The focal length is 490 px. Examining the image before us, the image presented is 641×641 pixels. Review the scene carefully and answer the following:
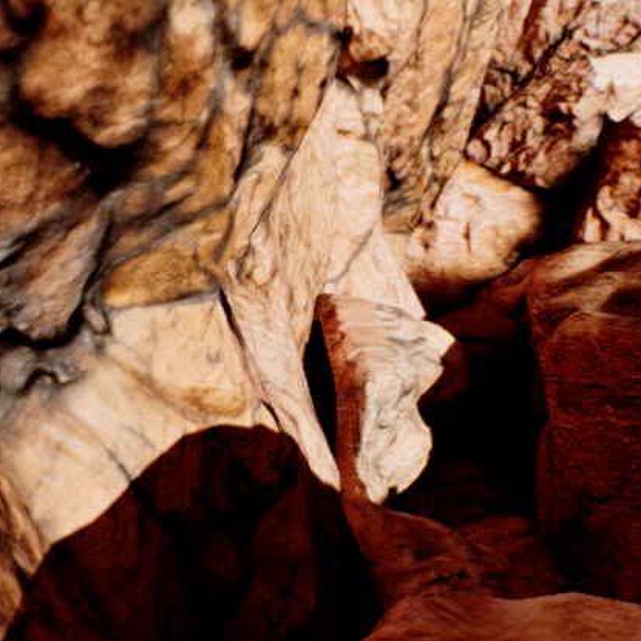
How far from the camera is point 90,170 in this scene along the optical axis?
6.37 meters

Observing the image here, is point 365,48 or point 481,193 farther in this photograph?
point 481,193

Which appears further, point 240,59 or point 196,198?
point 196,198

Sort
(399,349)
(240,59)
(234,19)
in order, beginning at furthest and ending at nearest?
(399,349), (240,59), (234,19)

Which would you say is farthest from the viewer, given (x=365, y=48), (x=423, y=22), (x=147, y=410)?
(x=423, y=22)

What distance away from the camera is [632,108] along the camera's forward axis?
3485cm

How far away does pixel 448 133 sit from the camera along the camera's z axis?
32.3m

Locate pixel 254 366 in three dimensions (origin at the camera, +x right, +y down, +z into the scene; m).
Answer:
(-1.65, 1.09, 11.80)

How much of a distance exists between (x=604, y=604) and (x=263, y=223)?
11.1 m

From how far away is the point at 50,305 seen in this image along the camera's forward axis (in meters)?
7.65

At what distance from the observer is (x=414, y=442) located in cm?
1882

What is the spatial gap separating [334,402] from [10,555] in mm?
15196

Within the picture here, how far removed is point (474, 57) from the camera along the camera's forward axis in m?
28.8

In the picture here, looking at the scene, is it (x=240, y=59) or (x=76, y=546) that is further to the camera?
(x=76, y=546)

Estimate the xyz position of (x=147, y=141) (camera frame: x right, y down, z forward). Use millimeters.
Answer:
(-2527, -2602, 6792)

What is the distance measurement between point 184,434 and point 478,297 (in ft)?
99.1

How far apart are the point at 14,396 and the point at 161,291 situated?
3.22 meters

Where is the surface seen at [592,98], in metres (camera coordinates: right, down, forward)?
(17.84, -14.93, 34.78)

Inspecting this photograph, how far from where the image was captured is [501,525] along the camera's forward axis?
2091 cm

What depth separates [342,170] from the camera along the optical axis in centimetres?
2322

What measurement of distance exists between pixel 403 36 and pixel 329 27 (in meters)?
16.9

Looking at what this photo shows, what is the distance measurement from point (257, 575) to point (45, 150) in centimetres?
935

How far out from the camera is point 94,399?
28.8 feet
